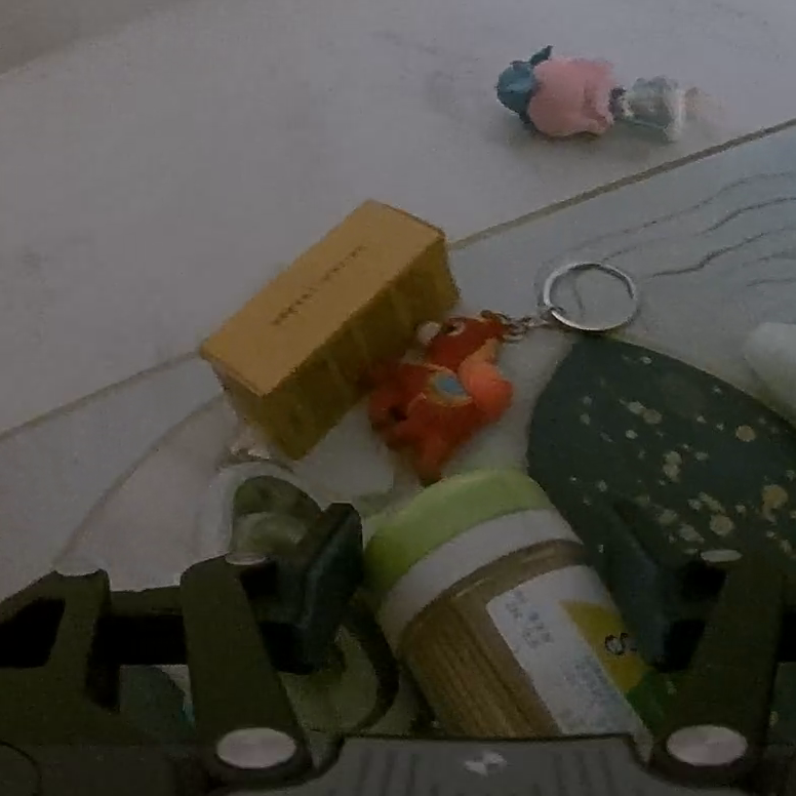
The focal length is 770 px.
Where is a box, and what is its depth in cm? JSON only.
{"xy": [293, 360], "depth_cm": 19.0}
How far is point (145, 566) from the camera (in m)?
0.190
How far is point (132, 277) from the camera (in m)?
0.265
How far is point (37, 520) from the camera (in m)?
0.202
